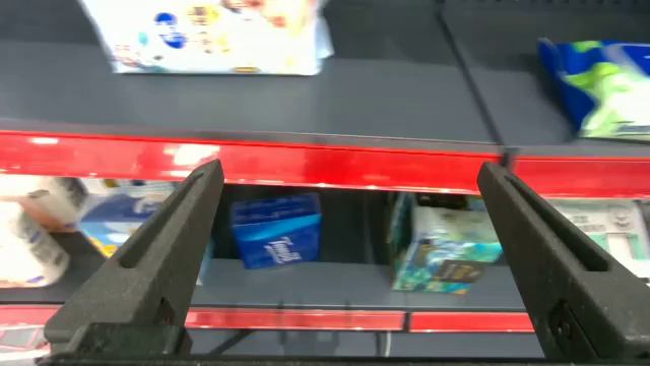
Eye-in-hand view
<question>For my lab report, what is the width of the blue box at <276, 229> in centimeters? Reply in plain English.</question>
<answer>About 14.4 cm.</answer>
<question>I'm wondering how far the white pack at <208, 37> is from the blue box at <276, 229>. (Unit: centimeters) Reply in plain English.</question>
<answer>That's roughly 32.6 cm.</answer>
